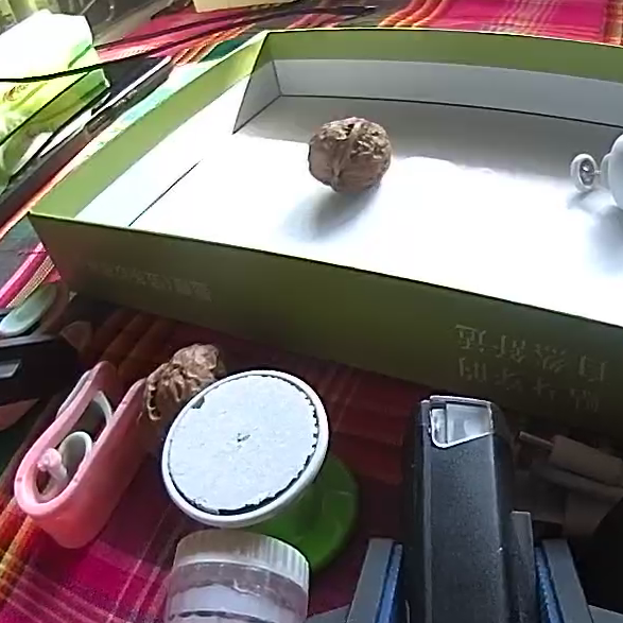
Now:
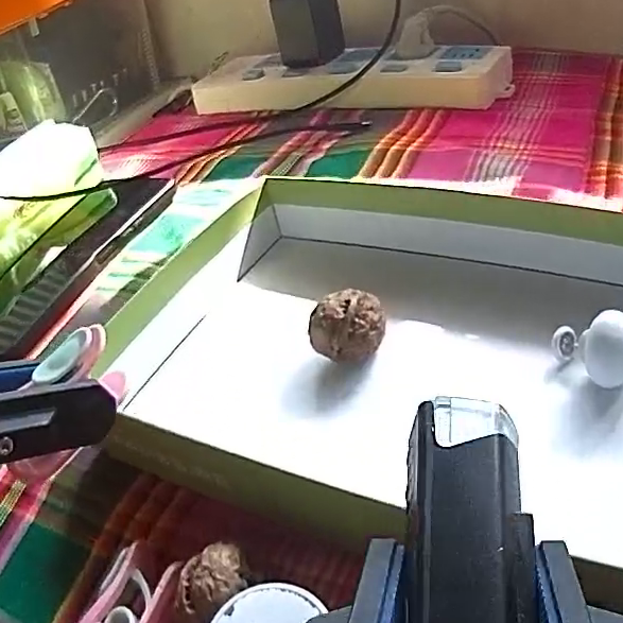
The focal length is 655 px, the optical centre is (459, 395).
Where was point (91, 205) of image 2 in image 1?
[84, 90]
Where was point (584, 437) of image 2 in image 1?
[612, 256]
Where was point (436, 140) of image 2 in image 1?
[443, 19]
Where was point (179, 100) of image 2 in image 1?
[178, 2]
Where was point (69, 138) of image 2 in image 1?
[64, 25]
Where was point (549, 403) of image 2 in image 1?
[574, 228]
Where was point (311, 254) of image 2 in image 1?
[312, 108]
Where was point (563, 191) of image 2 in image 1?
hidden
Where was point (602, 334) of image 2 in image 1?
out of view
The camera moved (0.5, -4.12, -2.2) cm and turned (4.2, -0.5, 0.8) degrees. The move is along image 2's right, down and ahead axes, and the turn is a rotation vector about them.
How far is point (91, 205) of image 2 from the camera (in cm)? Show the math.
Match in image 1: (84, 90)
Lens distortion: too large to triangulate
Depth by eye ≈ 37.4 cm
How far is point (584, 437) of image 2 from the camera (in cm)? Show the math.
Match in image 1: (612, 256)
Lens distortion: small
Without the rotation = (612, 256) rotated by (-4.2, 0.5, -0.8) degrees = (614, 303)
Parallax in y = 303 − 437 = -134 px
Pixels from centre = 303 − 395 = -92 px
Depth = (focal length × move down − pixels from centre × move ahead) ÷ parallax = (655 × (-4.12) − (-92) × (-2.2)) ÷ (-134) = (-2698.6 − 202.4) ÷ (-134) = -2901 ÷ (-134) = 21.6 cm
